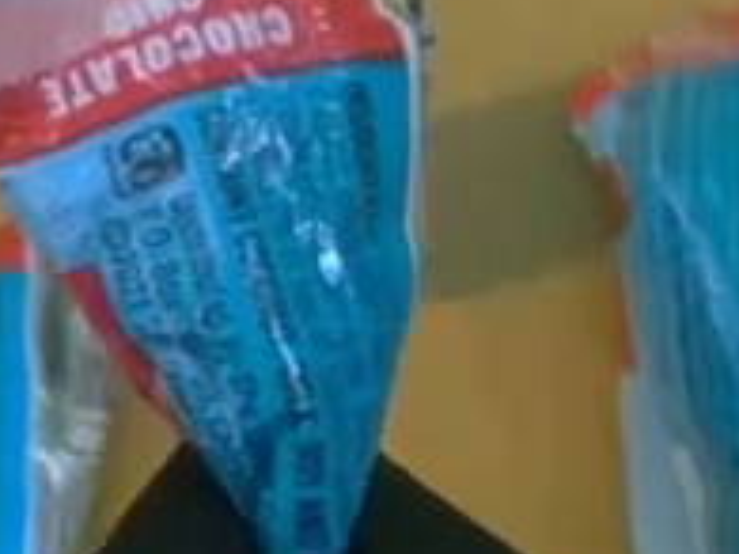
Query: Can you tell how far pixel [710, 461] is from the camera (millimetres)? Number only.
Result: 155
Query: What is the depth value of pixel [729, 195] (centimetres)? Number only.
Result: 15.7
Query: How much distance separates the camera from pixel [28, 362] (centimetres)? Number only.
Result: 17.6
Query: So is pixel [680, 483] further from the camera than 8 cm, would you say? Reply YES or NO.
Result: YES
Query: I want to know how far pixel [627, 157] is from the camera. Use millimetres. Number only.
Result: 165
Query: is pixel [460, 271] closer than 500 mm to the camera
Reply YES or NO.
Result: YES
